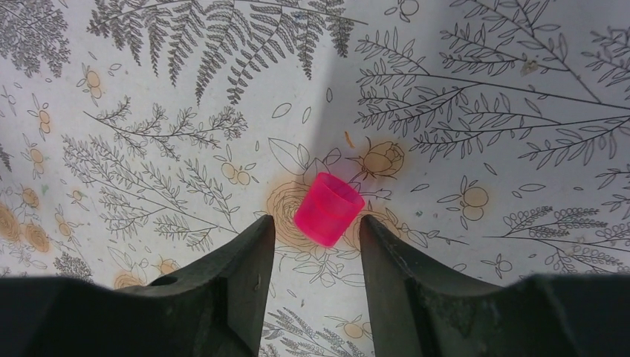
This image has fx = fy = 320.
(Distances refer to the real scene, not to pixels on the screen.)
Q1. How far apart, point to point, are pixel <515, 186> and pixel <212, 73>?
A1. Looks like 155 millimetres.

Q2. How far apart, point to point, are pixel <365, 314> and pixel <607, 294>?
A2. Looks like 164 millimetres.

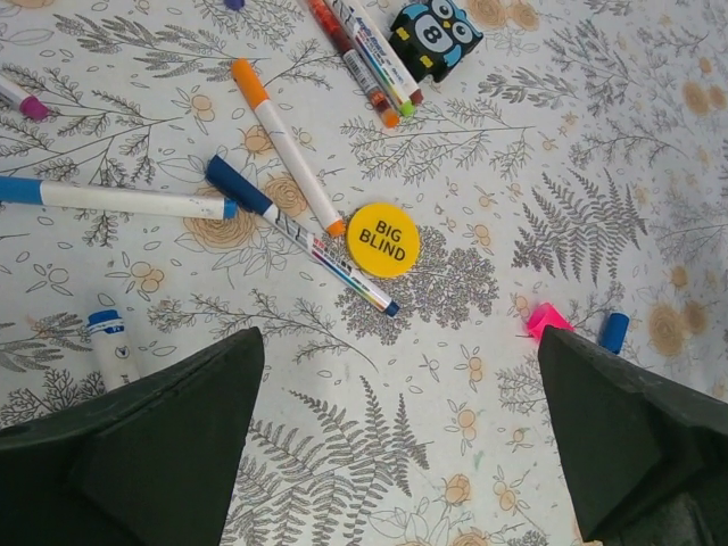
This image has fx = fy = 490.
Q3. How far apart, point to point, are pixel <207, 146> and pixel <273, 104>?
A3. Looks like 47 millimetres.

Q4. How far apart, point to point, are pixel <263, 300> and pixel <468, 75>?
A4. Looks like 240 millimetres.

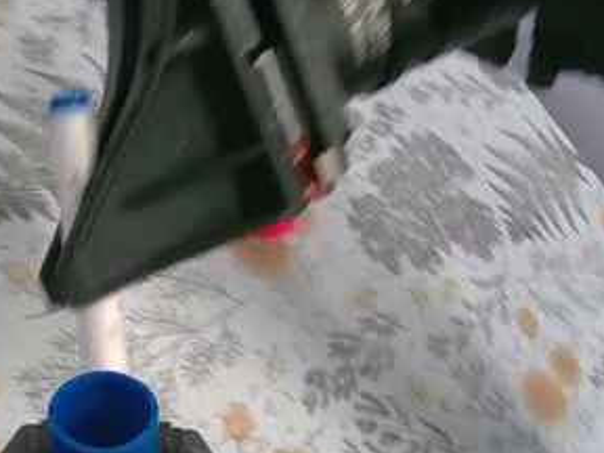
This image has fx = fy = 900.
Q5. How far apart, point to point, are pixel <3, 321> and pixel <498, 311>?
A5. Looks like 348 millimetres.

Q6. How far apart, point to point, are pixel <569, 248> and pixel <602, 271>?
A6. Looks like 34 millimetres.

